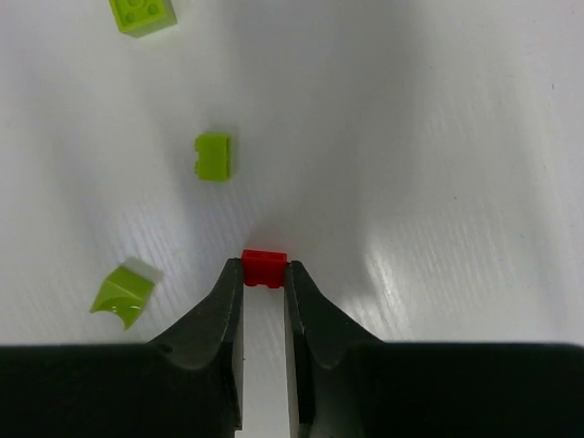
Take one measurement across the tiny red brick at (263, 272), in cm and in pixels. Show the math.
Real span ≈ 1.2 cm
Edges: (262, 285), (265, 251)
Span in the image = √((265 - 262)² + (285 - 251)²) = 34 px
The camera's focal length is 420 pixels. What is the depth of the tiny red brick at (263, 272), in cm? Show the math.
Depth = focal length · real span / span in the image = 420 · 1.2 / 34 = 14.8 cm
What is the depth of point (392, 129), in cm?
14.2
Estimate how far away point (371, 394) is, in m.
0.037
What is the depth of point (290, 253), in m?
0.155
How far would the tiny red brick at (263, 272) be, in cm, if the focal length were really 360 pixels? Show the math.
Depth = focal length · real span / span in the image = 360 · 1.2 / 34 = 12.7 cm
